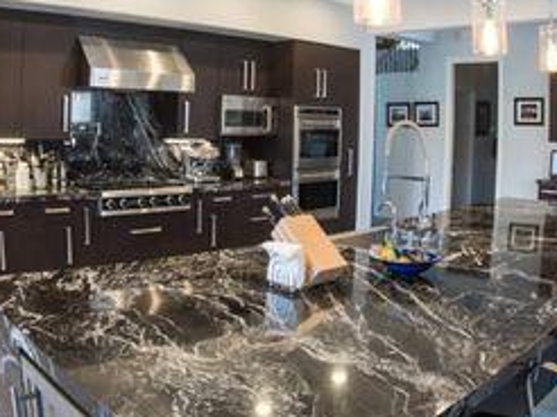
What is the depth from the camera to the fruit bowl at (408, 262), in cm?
245.3
